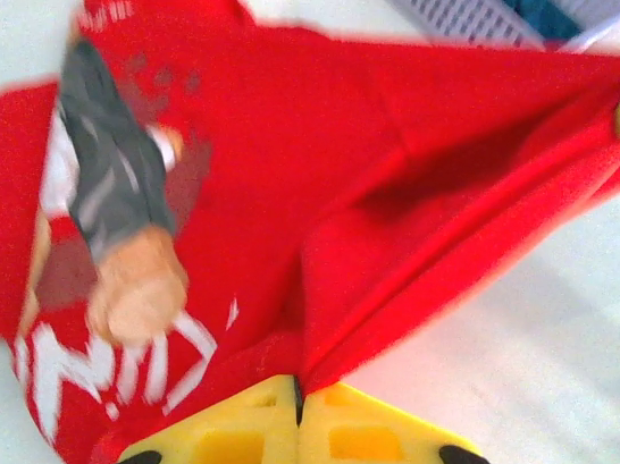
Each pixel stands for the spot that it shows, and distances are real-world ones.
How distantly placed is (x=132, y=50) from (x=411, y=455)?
37.6 cm

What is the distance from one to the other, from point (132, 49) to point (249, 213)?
17.5cm

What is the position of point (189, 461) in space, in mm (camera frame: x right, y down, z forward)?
(-17, 32, 61)

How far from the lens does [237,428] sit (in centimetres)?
7.1

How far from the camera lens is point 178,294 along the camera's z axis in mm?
278

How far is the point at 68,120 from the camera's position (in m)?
0.310

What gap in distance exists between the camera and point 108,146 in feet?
1.002

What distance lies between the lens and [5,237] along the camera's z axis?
0.931 ft

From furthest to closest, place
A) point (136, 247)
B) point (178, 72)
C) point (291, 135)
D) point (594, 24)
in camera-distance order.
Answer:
point (594, 24) > point (178, 72) > point (291, 135) > point (136, 247)

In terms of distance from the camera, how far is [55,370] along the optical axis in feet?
0.787

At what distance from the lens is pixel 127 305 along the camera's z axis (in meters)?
0.263

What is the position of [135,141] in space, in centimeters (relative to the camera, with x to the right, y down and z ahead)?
(-12.5, -6.5, 31.6)

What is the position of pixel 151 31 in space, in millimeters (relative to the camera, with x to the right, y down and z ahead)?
(-130, -165, 360)

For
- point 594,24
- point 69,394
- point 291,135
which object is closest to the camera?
point 69,394

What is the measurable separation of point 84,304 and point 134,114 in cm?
15.0

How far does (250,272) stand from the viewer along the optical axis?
28.9cm

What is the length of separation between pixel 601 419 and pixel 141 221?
1.261ft

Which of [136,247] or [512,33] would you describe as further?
[512,33]

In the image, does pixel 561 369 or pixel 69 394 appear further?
pixel 561 369

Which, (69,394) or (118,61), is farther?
(118,61)

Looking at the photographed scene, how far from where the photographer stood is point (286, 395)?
8.1 centimetres

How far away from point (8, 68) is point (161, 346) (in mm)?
269

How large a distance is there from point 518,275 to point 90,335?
1.161 ft
